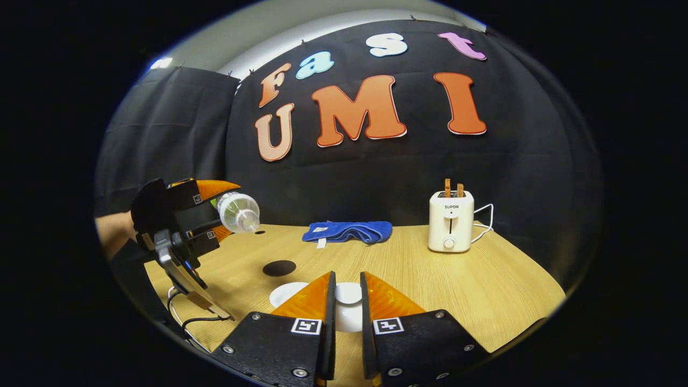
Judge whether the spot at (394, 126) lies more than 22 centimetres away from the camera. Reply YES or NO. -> YES
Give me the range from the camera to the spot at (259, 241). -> The depth is 63.4 centimetres.
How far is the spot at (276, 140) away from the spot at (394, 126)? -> Somewhere around 56.2 centimetres.
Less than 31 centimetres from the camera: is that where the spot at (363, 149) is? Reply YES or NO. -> NO
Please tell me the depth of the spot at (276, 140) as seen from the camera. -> That's 75.7 centimetres.
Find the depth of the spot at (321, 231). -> Approximately 65.7 centimetres.
